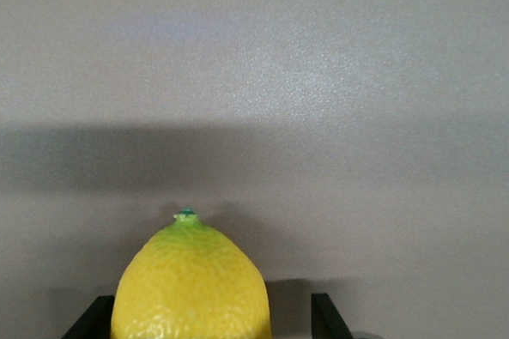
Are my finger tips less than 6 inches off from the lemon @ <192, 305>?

Yes

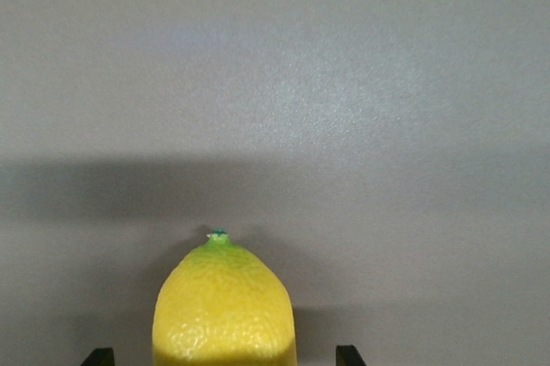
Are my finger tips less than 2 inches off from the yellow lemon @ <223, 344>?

Yes

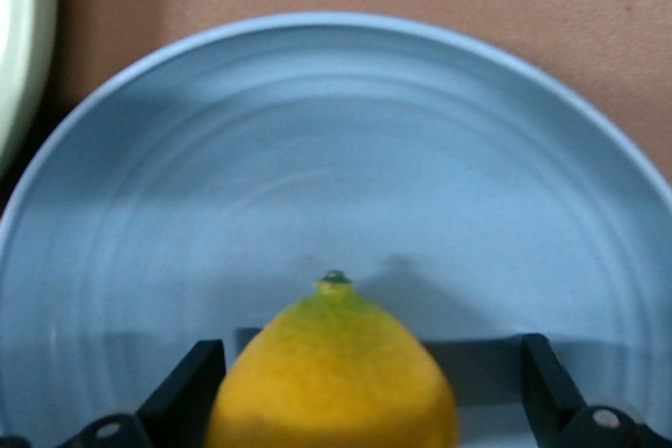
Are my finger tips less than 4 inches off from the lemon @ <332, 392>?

Yes

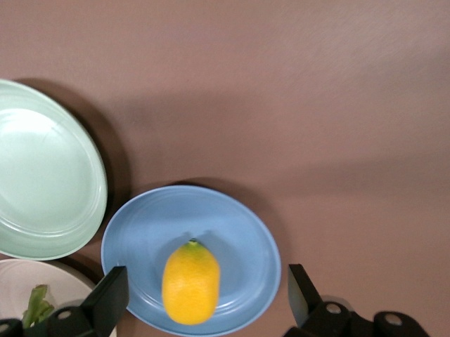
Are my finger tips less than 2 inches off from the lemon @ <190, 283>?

No

